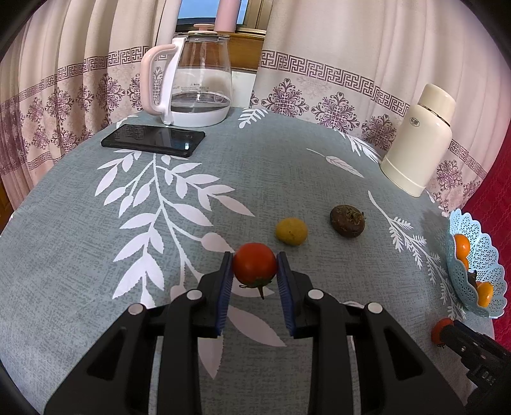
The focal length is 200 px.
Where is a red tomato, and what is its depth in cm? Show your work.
Position in the image: (255, 264)
Opposite edges: (233, 256), (274, 277)
Apparent size = sqrt((274 - 233)**2 + (277 - 256)**2) = 46 px
True size ~ 2.7 cm
Depth = focal length * true size / apparent size = 200 * 2.7 / 46 = 11.7 cm
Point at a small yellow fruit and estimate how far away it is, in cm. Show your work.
Position in the image: (291, 231)
Opposite edges: (275, 228), (307, 235)
Apparent size = sqrt((307 - 275)**2 + (235 - 228)**2) = 33 px
True size ~ 3.0 cm
Depth = focal length * true size / apparent size = 200 * 3.0 / 33 = 18.2 cm
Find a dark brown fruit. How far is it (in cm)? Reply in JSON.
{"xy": [347, 221], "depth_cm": 19.0}
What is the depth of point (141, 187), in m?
0.190
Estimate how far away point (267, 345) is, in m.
0.107
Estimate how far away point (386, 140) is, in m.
0.514
